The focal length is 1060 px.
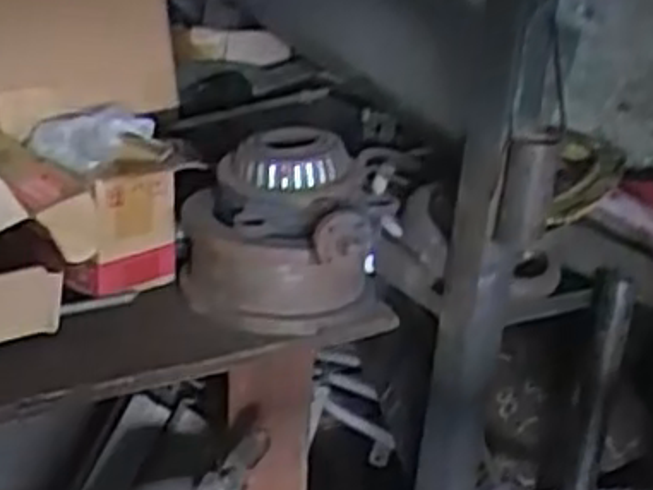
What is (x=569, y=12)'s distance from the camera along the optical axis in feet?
4.863

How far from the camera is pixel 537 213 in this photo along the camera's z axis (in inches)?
43.01

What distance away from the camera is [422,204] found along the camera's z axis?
1.251 meters

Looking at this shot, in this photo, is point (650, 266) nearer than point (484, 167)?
No

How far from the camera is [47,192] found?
1059 millimetres

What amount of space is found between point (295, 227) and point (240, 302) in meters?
0.101

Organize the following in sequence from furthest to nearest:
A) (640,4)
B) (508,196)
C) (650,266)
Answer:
(640,4)
(650,266)
(508,196)

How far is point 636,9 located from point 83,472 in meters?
1.002

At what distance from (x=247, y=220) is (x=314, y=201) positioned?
0.241 ft

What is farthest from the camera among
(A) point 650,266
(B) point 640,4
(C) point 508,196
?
(B) point 640,4

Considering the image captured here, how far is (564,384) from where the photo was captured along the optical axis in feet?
4.721

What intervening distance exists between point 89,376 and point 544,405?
691mm

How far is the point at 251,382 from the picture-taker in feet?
3.891

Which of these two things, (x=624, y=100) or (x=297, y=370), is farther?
(x=624, y=100)

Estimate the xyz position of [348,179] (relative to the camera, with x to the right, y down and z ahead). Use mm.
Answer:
(24, -72, 1155)

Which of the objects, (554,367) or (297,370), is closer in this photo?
(297,370)

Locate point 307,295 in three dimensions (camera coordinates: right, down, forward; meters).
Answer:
(-0.021, 0.055, 1.153)

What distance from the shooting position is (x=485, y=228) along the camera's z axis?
1.111 metres

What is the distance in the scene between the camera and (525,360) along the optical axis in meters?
1.472

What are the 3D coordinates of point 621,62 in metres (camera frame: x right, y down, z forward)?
(0.411, -0.255, 1.496)

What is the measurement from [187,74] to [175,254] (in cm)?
66.3

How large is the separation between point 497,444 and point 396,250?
399 mm

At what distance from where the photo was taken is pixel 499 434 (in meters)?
1.449
